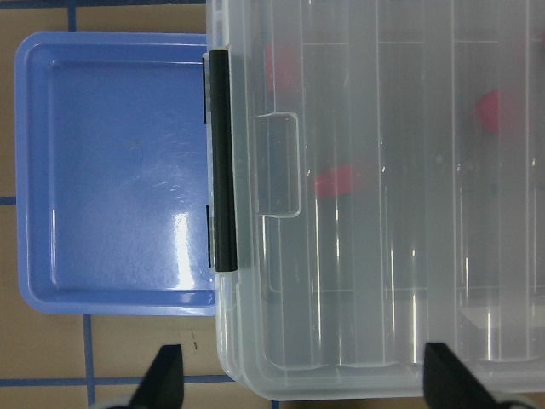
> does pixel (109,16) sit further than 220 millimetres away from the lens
yes
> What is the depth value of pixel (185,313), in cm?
I'd say 48 centimetres.
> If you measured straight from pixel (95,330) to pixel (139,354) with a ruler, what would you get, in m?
Somewhere around 0.06 metres.
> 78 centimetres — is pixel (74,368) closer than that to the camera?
yes
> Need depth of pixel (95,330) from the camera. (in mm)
Maybe 499 millimetres.
